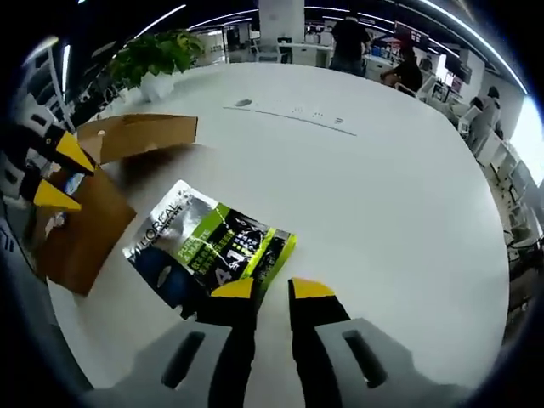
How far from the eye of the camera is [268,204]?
0.624 feet

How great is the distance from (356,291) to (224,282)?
11.5 centimetres

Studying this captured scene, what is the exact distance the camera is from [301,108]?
1.100ft

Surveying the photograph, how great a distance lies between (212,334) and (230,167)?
203mm

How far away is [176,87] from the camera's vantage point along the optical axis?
583 mm

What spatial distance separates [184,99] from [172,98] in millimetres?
99

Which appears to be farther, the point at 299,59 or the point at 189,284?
the point at 299,59

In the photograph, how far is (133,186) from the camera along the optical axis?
0.219 m

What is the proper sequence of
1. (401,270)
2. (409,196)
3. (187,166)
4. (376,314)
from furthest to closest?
(187,166), (409,196), (401,270), (376,314)

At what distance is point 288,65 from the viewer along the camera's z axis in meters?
0.681

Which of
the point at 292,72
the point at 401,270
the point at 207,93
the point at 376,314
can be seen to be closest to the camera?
the point at 376,314

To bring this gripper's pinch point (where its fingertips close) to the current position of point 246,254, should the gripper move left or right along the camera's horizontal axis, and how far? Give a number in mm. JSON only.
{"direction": "left", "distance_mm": 34}

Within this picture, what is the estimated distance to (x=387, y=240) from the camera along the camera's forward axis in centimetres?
15.7

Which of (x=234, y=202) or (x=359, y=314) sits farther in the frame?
(x=234, y=202)

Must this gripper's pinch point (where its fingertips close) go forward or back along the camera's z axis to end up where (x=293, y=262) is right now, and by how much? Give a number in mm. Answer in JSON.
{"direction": "forward", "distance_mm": 24}

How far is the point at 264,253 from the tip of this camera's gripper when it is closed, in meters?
0.034

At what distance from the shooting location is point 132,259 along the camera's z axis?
0.477ft

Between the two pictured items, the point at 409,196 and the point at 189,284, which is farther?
the point at 409,196

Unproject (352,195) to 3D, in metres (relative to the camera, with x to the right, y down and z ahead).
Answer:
(0.092, -0.006, 0.194)

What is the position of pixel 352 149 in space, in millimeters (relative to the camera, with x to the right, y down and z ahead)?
(122, -79, 247)

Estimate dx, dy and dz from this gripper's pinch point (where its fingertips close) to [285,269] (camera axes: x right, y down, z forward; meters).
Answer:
(0.000, 0.005, 0.020)

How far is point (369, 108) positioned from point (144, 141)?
465 mm

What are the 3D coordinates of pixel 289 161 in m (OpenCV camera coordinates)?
(0.022, -0.052, 0.231)

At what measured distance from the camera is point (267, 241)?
162 millimetres

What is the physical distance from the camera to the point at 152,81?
1.428ft

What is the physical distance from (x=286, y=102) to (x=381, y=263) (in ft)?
1.178

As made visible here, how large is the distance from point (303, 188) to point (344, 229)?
0.219ft
